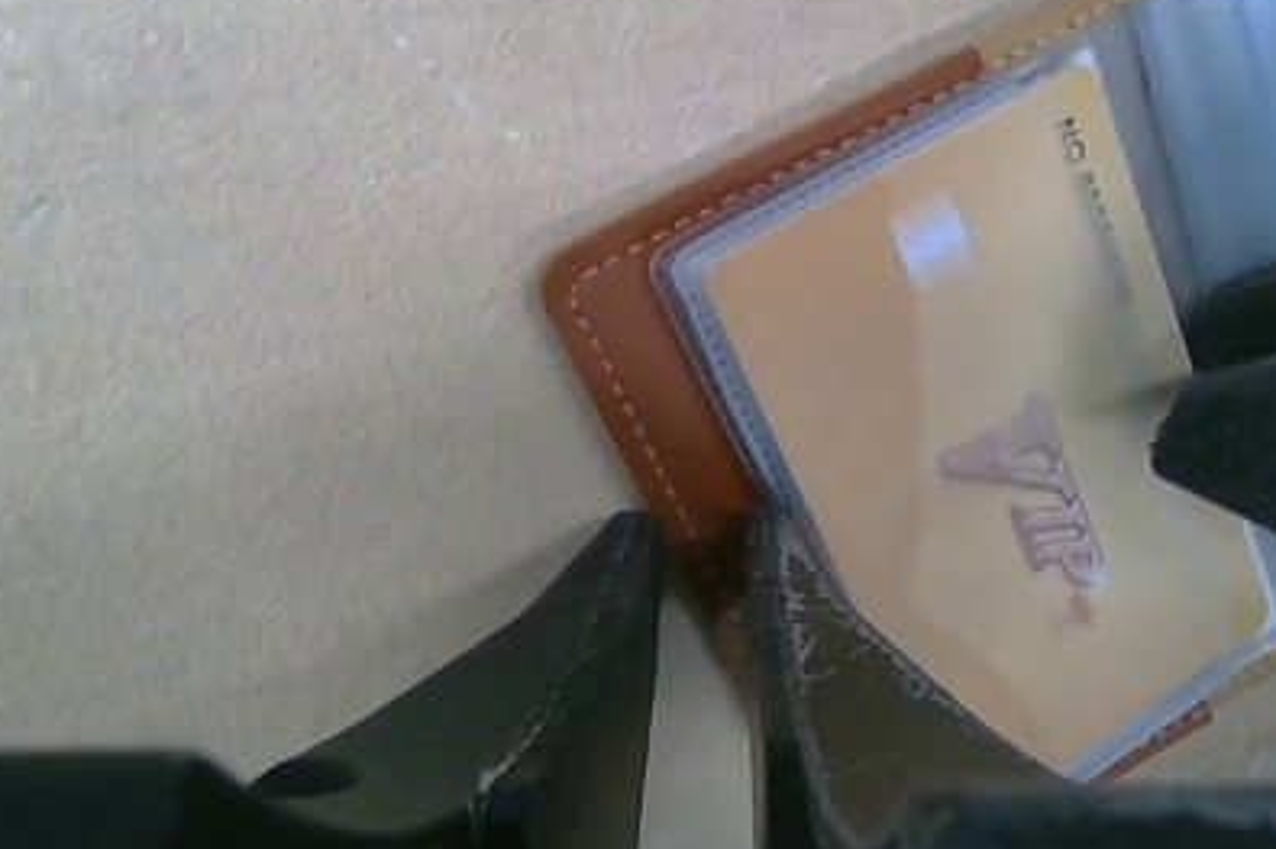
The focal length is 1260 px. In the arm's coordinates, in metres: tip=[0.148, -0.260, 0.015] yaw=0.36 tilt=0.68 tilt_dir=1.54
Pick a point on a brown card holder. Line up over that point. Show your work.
Brown card holder: pixel (612, 321)
Where the gripper would land: (693, 525)
Offset right in the image: about -0.009 m
Offset up in the image: about 0.026 m
Image right, in the arm's axes = (cos(yaw), sin(yaw)) = (cos(0.36), sin(0.36)) = (0.936, 0.352)
Image up, in the arm's axes = (-sin(yaw), cos(yaw)) = (-0.352, 0.936)
Move = offset right * image right + offset up * image up = -0.009 * (0.936, 0.352) + 0.026 * (-0.352, 0.936) = (-0.018, 0.021) m
Goal = tip + move = (0.148, -0.260) + (-0.018, 0.021) = (0.130, -0.239) m
Distance to move = sqrt((-0.018)^2 + 0.021^2) = 0.028 m
Lined up already (within 0.02 m)? 0.028 >= 0.02, so no
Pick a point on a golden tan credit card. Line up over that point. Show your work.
Golden tan credit card: pixel (935, 337)
Where the gripper would land: (693, 525)
Offset right in the image: about 0.029 m
Offset up in the image: about 0.022 m
Image right, in the arm's axes = (cos(yaw), sin(yaw)) = (cos(0.36), sin(0.36)) = (0.936, 0.352)
Image up, in the arm's axes = (-sin(yaw), cos(yaw)) = (-0.352, 0.936)
Move = offset right * image right + offset up * image up = 0.029 * (0.936, 0.352) + 0.022 * (-0.352, 0.936) = (0.019, 0.031) m
Goal = tip + move = (0.148, -0.260) + (0.019, 0.031) = (0.167, -0.229) m
Distance to move = sqrt(0.019^2 + 0.031^2) = 0.036 m
Lined up already (within 0.02 m)? 0.036 >= 0.02, so no
